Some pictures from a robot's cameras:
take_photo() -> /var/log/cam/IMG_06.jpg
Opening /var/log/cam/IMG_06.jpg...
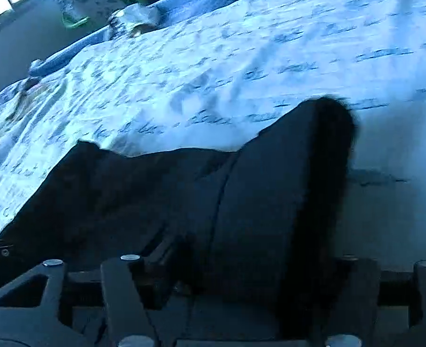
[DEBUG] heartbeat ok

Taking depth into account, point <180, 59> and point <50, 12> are 245.6 centimetres apart.
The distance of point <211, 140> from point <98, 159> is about 9.9 centimetres.
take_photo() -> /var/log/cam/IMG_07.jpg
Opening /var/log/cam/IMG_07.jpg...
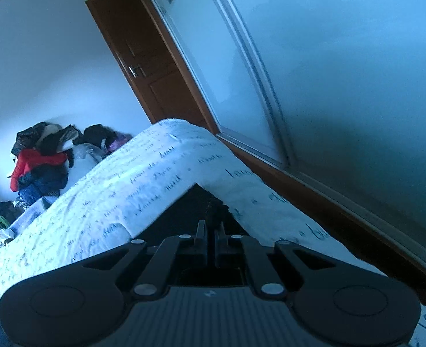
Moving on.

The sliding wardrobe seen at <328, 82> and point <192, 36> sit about 77.5 centimetres from each other.
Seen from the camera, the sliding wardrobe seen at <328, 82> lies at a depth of 41.1 centimetres.
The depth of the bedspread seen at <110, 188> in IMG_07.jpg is 40.3 centimetres.
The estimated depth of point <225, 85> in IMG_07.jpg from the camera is 92.5 centimetres.
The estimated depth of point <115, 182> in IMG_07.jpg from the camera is 42.0 centimetres.
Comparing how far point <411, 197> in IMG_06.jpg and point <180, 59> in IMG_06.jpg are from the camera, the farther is point <180, 59> in IMG_06.jpg.
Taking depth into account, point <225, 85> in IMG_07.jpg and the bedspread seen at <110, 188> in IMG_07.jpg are 72.5 centimetres apart.
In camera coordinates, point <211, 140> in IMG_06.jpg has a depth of 26.8 centimetres.
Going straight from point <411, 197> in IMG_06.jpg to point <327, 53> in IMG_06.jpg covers 17.8 centimetres.
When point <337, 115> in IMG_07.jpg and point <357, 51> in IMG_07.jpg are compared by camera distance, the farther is point <337, 115> in IMG_07.jpg.
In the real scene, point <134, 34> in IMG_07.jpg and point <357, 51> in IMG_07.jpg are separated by 232.9 centimetres, point to point.
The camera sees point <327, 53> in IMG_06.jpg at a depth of 27.8 centimetres.
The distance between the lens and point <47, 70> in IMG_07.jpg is 170.3 centimetres.
